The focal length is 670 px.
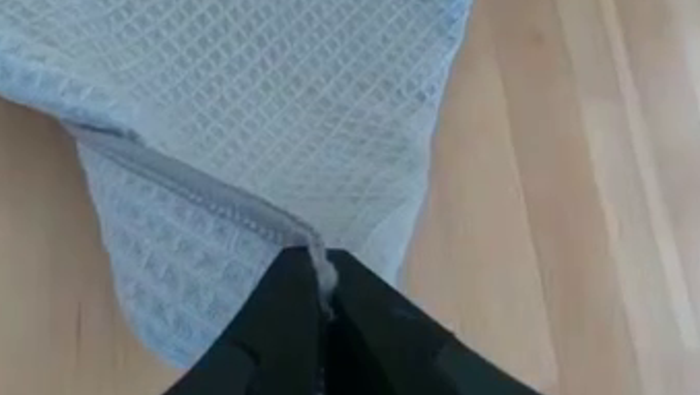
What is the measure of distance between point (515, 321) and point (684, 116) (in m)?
0.178

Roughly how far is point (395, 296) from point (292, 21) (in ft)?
0.642

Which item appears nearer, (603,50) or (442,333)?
(442,333)

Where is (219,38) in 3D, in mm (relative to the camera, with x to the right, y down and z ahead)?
(-49, -60, 246)

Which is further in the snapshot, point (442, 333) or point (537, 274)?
point (537, 274)

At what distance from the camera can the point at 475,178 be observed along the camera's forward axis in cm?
30.6

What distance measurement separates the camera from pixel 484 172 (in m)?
0.309

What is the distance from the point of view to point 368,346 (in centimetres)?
7.5

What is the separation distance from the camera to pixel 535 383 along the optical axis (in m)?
0.292

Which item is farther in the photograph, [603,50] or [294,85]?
[603,50]

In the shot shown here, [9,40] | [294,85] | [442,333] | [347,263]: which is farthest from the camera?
[294,85]

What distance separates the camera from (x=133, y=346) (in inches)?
8.37

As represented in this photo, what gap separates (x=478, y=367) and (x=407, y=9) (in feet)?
0.785

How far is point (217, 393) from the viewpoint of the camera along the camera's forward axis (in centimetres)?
6.2

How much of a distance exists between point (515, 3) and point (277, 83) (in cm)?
15.6

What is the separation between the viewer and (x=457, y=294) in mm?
284

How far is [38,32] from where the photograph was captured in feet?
0.673

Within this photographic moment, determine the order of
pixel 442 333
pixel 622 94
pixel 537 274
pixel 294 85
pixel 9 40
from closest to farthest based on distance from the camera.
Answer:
pixel 442 333
pixel 9 40
pixel 294 85
pixel 537 274
pixel 622 94

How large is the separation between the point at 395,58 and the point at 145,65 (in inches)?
4.12

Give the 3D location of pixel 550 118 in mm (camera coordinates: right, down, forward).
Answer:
(95, -38, 339)

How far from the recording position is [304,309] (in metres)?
0.084

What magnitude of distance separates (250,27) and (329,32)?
3.4cm

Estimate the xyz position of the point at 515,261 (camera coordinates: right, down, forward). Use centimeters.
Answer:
(7.0, 2.8, 30.4)
